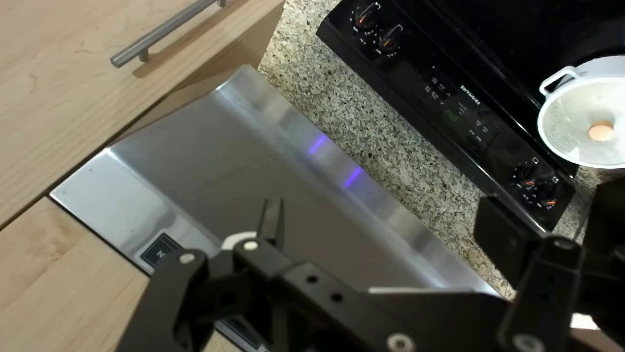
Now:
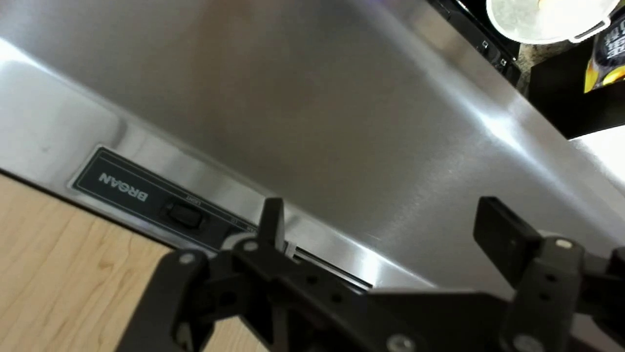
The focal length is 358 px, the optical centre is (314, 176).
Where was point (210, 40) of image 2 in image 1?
[231, 182]
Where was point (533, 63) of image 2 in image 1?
[600, 181]
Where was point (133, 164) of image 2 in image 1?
[175, 244]
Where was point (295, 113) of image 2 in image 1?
[280, 232]
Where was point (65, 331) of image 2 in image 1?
[105, 349]
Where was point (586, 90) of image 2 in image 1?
out of view
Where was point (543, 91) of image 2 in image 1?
[610, 212]
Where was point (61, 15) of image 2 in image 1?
[154, 154]
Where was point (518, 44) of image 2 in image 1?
[574, 164]
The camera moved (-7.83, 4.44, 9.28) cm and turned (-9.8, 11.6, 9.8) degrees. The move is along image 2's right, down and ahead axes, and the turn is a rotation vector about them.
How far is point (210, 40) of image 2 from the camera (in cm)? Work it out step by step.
In image 1: (231, 182)
Lens distortion: small
Without the rotation = (231, 182) rotated by (9.8, -11.6, -9.8) degrees = (146, 140)
Disparity in y = 140 - 40 = 100 px
Pixels from centre = 140 - 176 = -36 px
Depth = (focal length * move down - pixels from centre * move ahead) / disparity = (358 * 4.44 - (-36) * 9.28) / 100 = (1589.52 - (-334.08)) / 100 = 1923.6 / 100 = 19.2 cm
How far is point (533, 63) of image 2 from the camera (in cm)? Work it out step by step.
In image 1: (600, 181)
Lens distortion: small
Without the rotation = (600, 181) rotated by (9.8, -11.6, -9.8) degrees = (494, 84)
Disparity in x = 494 - 533 = -39 px
Pixels from centre = 494 - 314 = 180 px
Depth = (focal length * move right - pixels from centre * move ahead) / disparity = (358 * (-7.83) - 180 * 9.28) / (-39) = (-2803.14 - 1670.4) / (-39) = -4473.54 / (-39) = 114.7 cm
